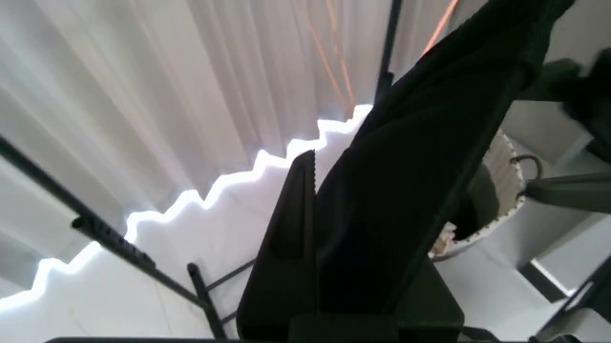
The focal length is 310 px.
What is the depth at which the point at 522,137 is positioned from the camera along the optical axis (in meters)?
1.483

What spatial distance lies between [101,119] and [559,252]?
155.2cm

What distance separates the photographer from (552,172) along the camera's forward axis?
139.1cm

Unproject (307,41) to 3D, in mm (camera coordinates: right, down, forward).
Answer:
(23, -545, 1295)

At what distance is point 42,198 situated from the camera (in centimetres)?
110.1

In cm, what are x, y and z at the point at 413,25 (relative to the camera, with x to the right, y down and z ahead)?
(55.8, -73.5, 154.8)

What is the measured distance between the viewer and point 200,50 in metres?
1.058

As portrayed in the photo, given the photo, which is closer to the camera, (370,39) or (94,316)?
(94,316)

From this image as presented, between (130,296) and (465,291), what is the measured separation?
1.254 metres

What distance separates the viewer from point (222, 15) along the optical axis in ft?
3.360

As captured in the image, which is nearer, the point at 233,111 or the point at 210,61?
the point at 210,61

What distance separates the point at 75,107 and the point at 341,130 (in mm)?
1122

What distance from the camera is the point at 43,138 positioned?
0.979 m

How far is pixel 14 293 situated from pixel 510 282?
1875 mm

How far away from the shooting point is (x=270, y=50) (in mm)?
1214

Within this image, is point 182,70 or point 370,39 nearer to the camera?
point 182,70

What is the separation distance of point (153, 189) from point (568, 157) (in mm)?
1830

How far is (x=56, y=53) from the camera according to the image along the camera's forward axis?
0.842 meters

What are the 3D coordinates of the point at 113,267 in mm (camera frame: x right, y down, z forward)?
(-764, 387, 1247)

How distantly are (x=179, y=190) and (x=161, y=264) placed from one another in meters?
0.346

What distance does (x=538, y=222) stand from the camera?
1.267 m
